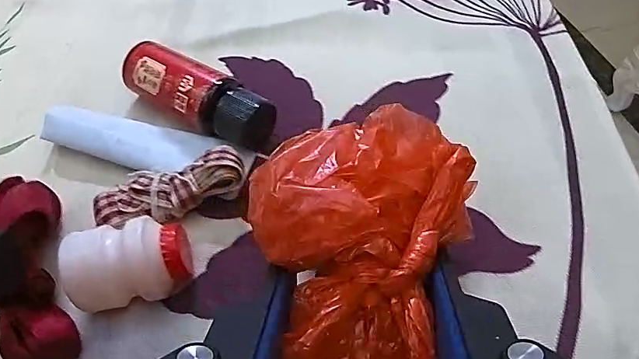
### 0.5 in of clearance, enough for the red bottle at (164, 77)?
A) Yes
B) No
B

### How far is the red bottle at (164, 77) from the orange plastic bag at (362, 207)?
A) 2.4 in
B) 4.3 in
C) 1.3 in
B

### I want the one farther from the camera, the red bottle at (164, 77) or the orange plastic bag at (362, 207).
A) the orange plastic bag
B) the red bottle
B

